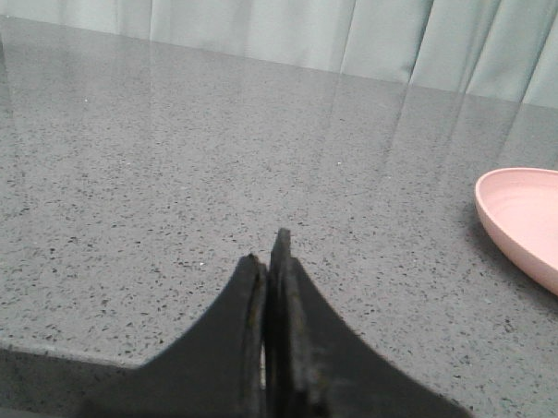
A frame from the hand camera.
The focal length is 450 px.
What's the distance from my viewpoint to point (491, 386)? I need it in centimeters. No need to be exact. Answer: Looking through the camera, point (491, 386) is about 20 cm away.
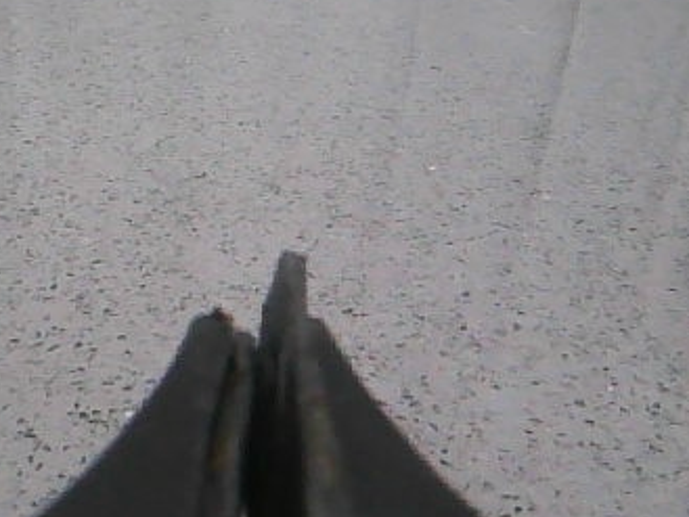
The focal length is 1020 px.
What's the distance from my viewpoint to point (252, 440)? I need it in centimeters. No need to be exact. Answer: Looking through the camera, point (252, 440) is about 11 cm away.
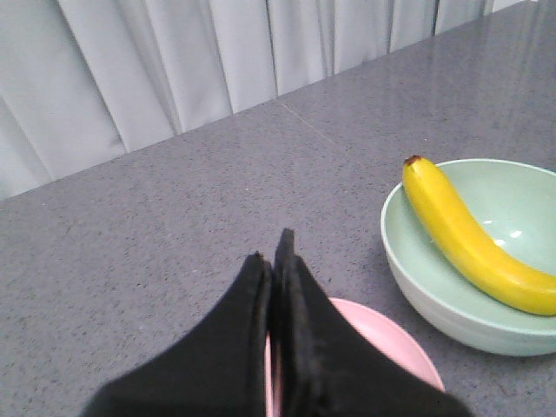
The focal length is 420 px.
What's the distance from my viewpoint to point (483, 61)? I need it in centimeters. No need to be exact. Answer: Looking through the camera, point (483, 61) is about 80 cm away.
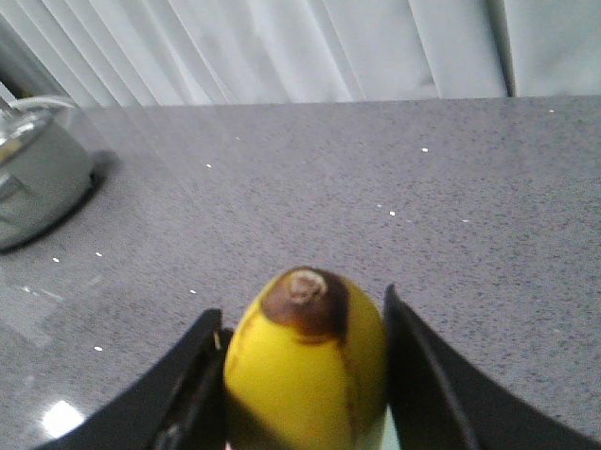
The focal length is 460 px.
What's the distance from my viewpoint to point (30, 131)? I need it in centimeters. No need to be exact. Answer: Looking through the camera, point (30, 131) is about 79 cm away.
